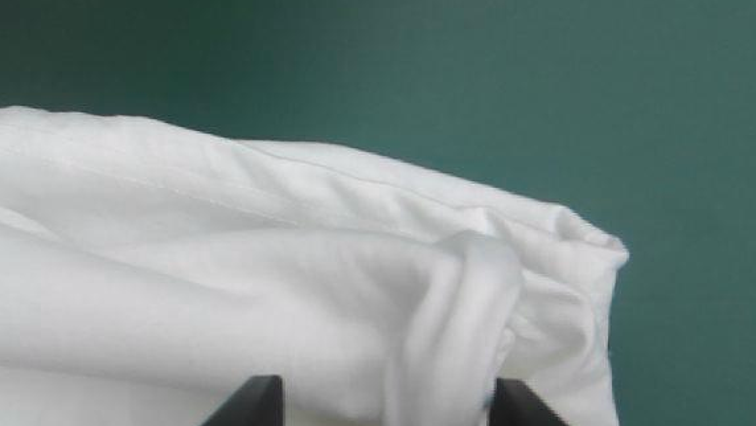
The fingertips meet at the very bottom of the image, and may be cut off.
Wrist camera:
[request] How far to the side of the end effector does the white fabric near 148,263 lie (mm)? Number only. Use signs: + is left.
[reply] +60
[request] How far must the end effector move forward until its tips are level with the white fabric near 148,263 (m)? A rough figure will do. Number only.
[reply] 0.05
